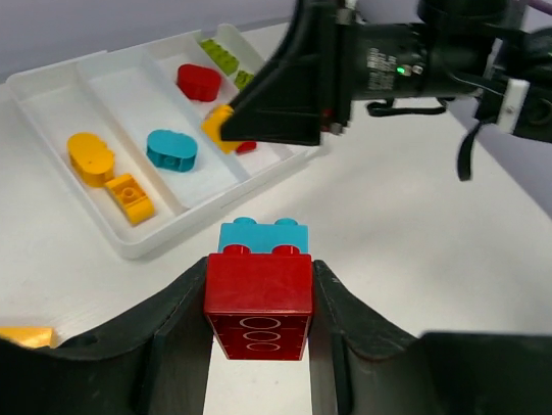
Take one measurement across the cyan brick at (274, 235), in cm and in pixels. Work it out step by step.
True size ≈ 3.0 cm
Edge pixels: (220, 234), (308, 236)
Size in the image = √((308 − 220)² + (236 − 234)²) = 88 px
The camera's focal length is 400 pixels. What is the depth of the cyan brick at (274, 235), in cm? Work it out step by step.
Depth = focal length × true size / size in the image = 400 × 3.0 / 88 = 13.6 cm
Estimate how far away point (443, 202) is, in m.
0.64
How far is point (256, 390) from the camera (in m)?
0.42
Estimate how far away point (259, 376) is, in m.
0.43
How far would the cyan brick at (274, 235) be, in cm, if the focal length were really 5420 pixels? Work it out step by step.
Depth = focal length × true size / size in the image = 5420 × 3.0 / 88 = 184.8 cm
